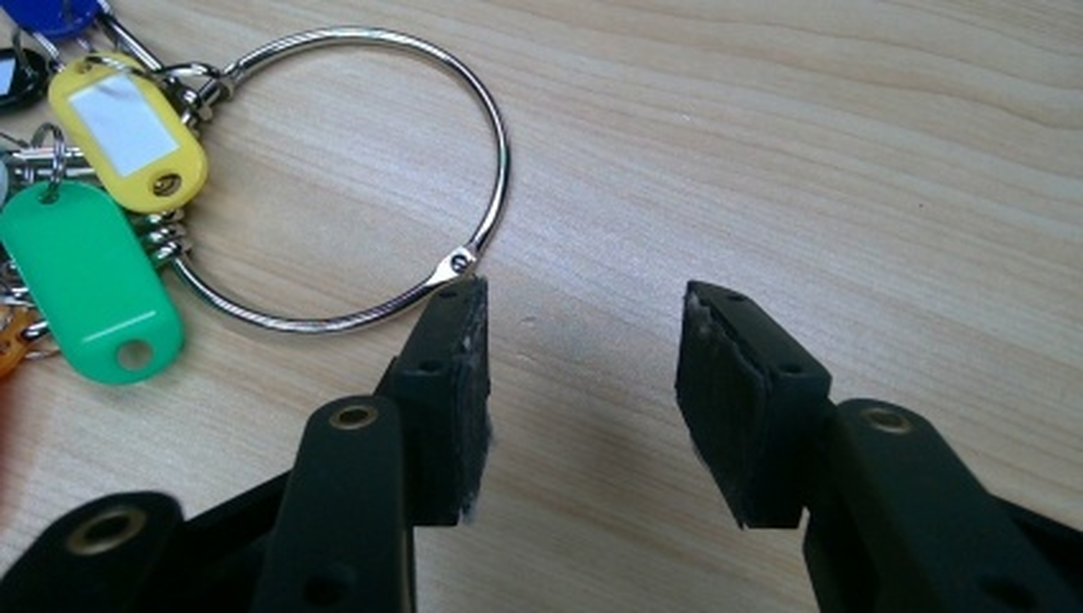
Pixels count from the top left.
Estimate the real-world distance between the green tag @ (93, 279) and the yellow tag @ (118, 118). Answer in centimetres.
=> 3.9 cm
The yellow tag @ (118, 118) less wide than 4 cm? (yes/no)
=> yes
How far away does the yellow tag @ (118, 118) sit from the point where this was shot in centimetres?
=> 12.8 cm
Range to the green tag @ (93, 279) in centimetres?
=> 11.9 cm
